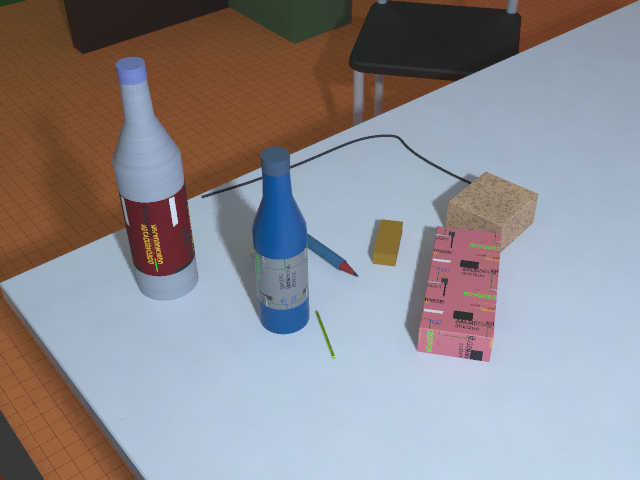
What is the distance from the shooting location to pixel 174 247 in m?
0.97

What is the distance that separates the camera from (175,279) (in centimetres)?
99.9

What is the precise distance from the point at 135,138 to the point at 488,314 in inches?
17.18

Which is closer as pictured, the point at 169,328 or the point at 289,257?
the point at 289,257

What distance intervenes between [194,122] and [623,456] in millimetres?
2221

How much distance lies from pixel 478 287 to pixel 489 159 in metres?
0.34

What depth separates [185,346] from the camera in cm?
95.4

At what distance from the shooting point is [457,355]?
93.2cm

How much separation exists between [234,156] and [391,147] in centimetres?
144.5

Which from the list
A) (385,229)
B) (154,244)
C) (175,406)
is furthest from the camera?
(385,229)

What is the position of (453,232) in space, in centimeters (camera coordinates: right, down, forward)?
(17.0, -1.0, 104.8)

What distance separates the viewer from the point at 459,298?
3.128 ft

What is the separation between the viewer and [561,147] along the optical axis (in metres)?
1.27

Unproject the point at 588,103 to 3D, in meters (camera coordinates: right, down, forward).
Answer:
(0.446, -0.227, 1.370)

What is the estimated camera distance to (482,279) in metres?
0.98

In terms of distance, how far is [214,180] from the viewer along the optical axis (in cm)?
255.8

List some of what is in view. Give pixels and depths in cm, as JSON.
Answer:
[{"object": "box", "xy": [493, 208], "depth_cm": 106.8}, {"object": "block", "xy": [387, 242], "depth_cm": 106.6}]

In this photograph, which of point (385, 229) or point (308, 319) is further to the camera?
point (385, 229)
